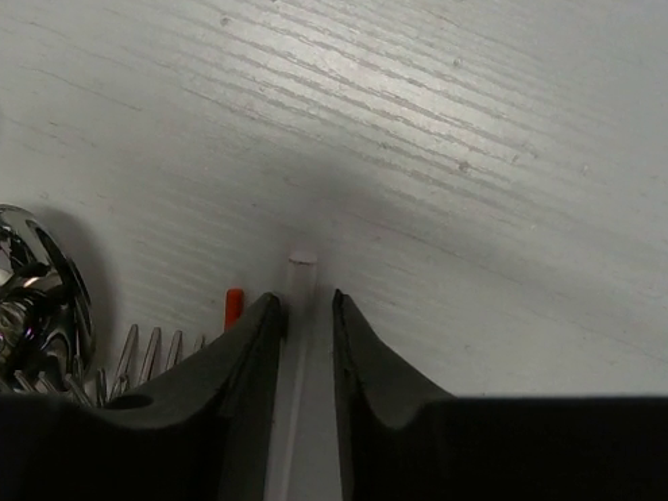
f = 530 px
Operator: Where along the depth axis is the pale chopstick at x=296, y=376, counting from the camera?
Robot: 6.1in.
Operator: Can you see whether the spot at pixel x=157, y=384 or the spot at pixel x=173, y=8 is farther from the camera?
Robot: The spot at pixel x=173, y=8.
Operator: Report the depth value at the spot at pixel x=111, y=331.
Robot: 5.9in.
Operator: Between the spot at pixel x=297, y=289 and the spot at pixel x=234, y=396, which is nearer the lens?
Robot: The spot at pixel x=234, y=396.
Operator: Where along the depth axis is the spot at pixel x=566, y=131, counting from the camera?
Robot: 5.6in.
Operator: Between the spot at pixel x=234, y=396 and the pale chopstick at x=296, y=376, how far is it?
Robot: 2.4in.
